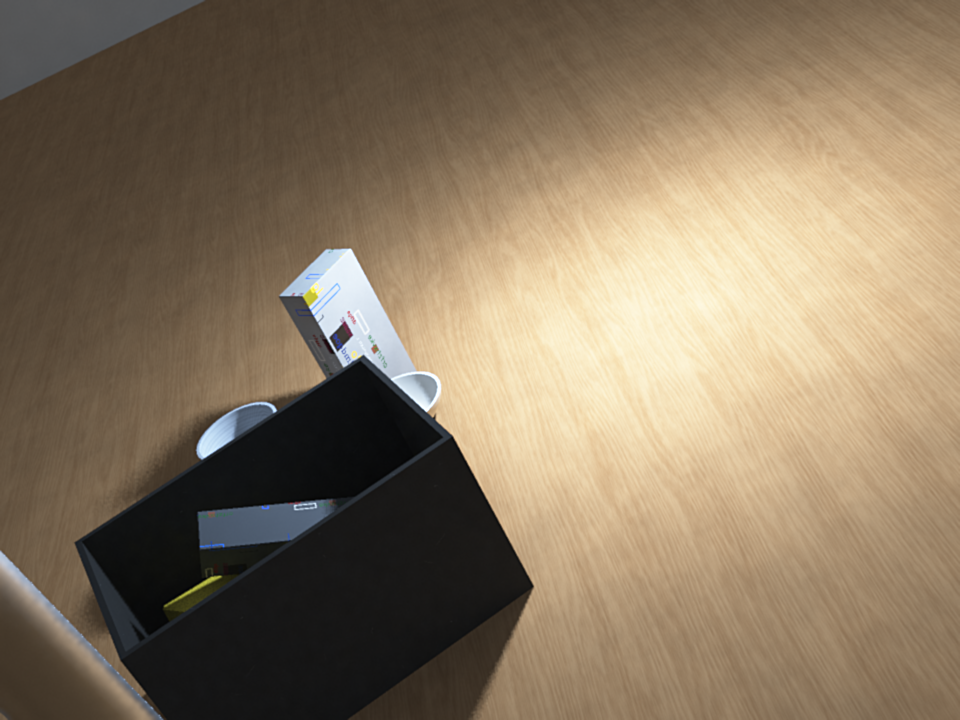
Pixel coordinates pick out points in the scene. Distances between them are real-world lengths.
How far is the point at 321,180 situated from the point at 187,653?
1.212m

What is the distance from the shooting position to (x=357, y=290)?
57.01 inches

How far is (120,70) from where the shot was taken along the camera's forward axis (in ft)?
10.781

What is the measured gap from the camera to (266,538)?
1.139 meters

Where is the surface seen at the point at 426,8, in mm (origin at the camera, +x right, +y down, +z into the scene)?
(-104, -686, 2651)

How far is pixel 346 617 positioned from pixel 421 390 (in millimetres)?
417

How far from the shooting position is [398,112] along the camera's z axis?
223.5 centimetres

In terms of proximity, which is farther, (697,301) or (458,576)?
(697,301)

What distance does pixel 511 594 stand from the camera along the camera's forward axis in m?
1.139

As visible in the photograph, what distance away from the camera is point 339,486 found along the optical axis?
1260 millimetres

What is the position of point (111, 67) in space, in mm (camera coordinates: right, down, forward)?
(-910, -722, 3351)

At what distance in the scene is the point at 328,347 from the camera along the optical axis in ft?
4.683

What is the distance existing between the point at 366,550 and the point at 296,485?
0.644 ft

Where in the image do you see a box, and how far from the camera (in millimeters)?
(343, 316), 1434 millimeters

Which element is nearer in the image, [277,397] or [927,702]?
[927,702]

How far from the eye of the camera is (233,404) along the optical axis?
1.639 meters

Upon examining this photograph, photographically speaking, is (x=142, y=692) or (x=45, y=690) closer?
(x=45, y=690)

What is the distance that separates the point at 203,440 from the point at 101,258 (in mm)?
982
